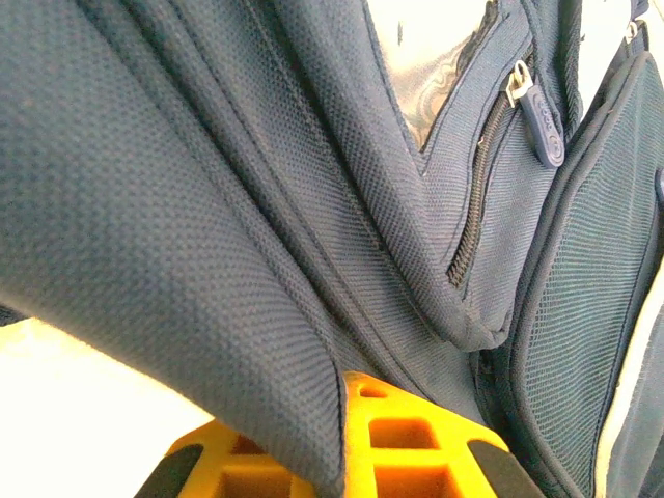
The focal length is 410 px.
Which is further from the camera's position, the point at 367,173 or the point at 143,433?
the point at 143,433

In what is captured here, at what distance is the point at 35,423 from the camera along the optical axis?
11.3 cm

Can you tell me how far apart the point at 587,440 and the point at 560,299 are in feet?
0.202

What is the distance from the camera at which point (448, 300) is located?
0.108m

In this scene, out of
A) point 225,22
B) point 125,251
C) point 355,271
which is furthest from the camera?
point 355,271

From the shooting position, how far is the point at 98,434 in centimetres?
12.2

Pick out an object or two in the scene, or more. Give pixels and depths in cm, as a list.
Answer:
- navy fabric [208, 259]: 5.6 cm

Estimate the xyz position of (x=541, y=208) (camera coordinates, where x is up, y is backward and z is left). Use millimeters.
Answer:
(14, -150, -80)

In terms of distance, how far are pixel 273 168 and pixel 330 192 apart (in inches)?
0.68

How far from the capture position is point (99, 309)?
0.050m

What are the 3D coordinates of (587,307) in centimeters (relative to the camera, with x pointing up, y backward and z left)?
(-2.5, -16.2, -10.5)

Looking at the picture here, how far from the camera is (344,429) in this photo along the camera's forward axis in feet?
0.215

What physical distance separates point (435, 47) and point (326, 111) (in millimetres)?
61

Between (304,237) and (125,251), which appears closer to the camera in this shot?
(125,251)

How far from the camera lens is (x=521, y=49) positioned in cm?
13.9

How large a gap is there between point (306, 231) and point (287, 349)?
0.029 meters

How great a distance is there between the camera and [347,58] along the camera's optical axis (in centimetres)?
8.2

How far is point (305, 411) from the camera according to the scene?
2.37 inches
